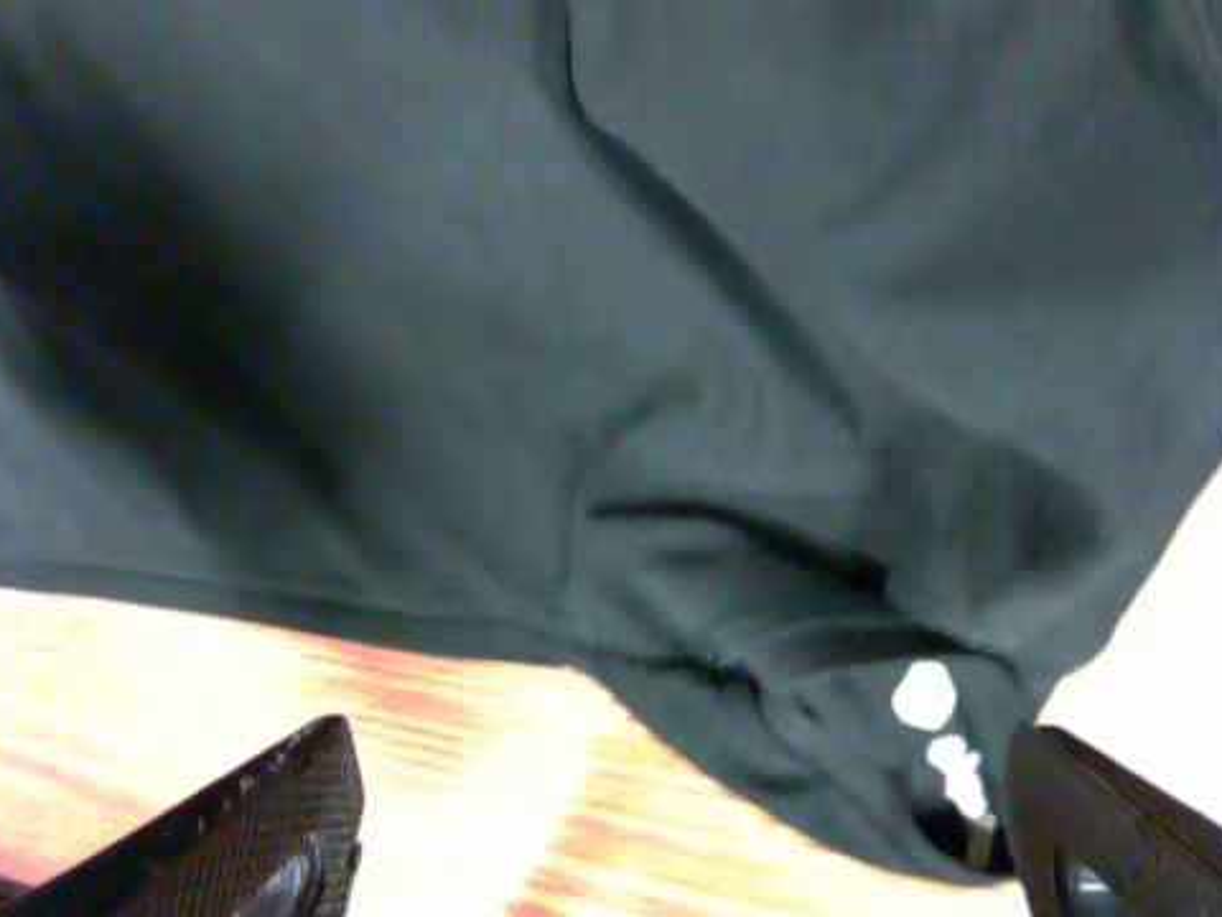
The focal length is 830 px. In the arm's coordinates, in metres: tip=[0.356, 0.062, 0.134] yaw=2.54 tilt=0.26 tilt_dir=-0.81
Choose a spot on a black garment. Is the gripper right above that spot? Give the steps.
Black garment: pixel (683, 347)
Spot straight below the gripper: (837, 398)
Gap right in the image ≈ -0.043 m
Gap up in the image ≈ 0.012 m
Image right, in the arm's axes = (cos(yaw), sin(yaw)) = (cos(2.54), sin(2.54)) = (-0.824, 0.566)
Image up, in the arm's axes = (-sin(yaw), cos(yaw)) = (-0.566, -0.824)
Move = gap right * image right + gap up * image up = -0.043 * (-0.824, 0.566) + 0.012 * (-0.566, -0.824) = (0.029, -0.034) m
Goal = tip + move = (0.356, 0.062) + (0.029, -0.034) = (0.385, 0.028) m
Length of the move = sqrt(0.029^2 + (-0.034)^2) = 0.045 m
Lined up (within 0.02 m)? 0.045 >= 0.02, so no
